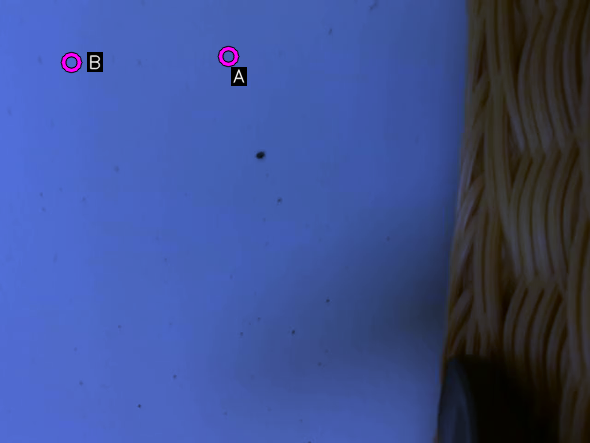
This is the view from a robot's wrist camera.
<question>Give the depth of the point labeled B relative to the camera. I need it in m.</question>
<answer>0.127</answer>
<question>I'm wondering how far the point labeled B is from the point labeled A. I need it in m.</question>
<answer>0.035</answer>
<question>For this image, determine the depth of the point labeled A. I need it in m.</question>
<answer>0.133</answer>
